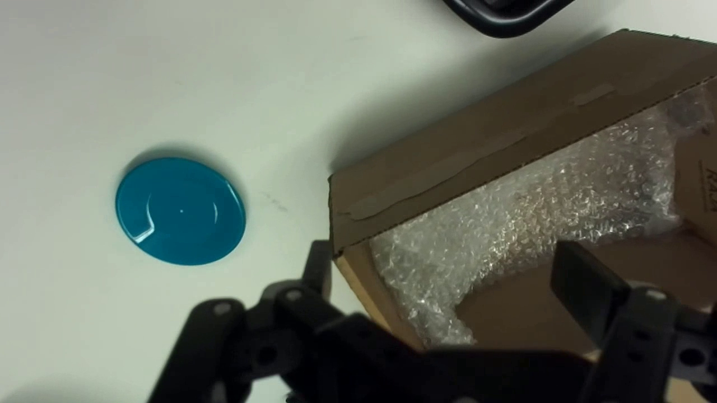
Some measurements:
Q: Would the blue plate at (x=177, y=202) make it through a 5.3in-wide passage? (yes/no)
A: Yes
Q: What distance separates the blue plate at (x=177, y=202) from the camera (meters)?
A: 0.326m
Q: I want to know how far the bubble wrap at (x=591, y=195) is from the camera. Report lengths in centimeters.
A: 32.3cm
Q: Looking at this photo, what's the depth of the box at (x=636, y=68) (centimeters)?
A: 23.2cm
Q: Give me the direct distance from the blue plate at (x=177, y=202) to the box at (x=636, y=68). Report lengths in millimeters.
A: 323mm
